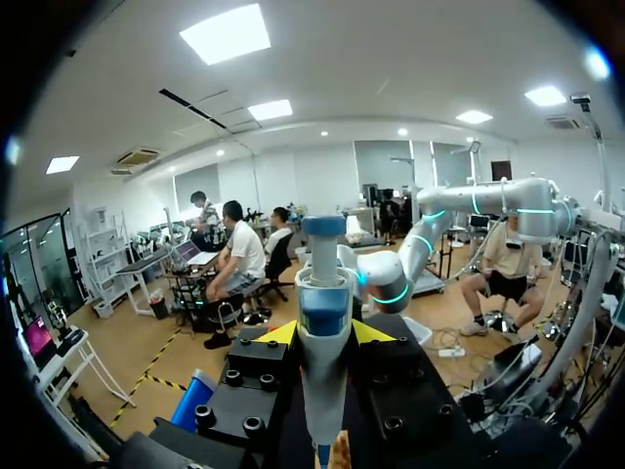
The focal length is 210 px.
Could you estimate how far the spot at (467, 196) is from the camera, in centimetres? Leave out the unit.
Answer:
51.9
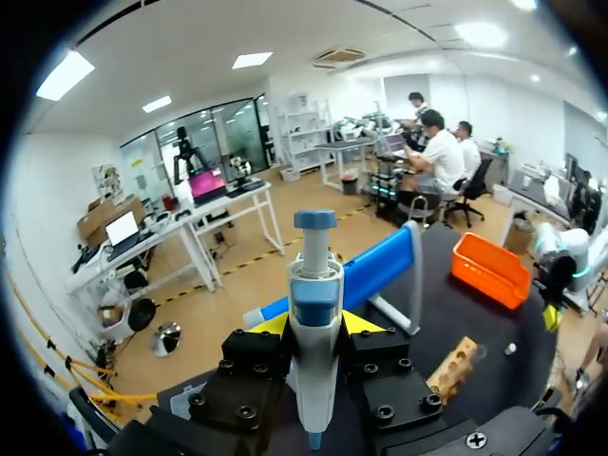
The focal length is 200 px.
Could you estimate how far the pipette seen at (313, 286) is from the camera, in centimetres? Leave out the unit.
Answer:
8.7
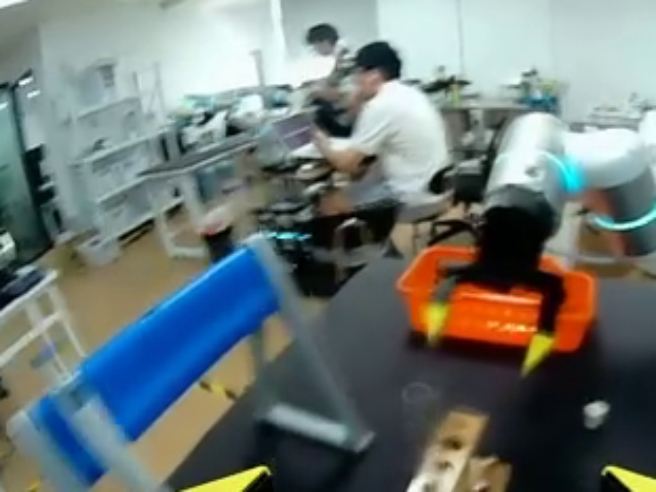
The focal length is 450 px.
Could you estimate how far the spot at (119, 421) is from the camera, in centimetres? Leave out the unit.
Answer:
29.6
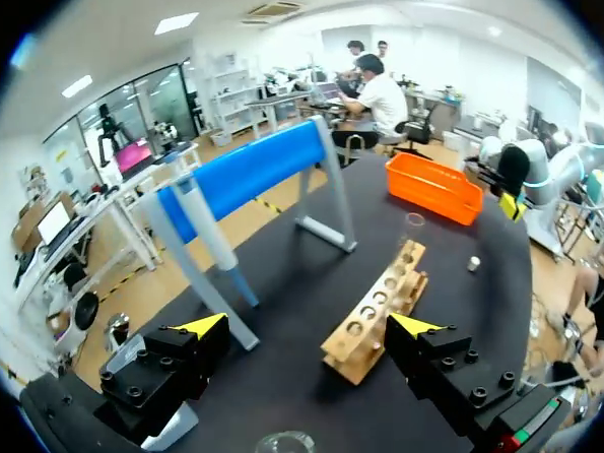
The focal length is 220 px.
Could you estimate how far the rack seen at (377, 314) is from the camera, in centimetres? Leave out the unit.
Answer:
25.8
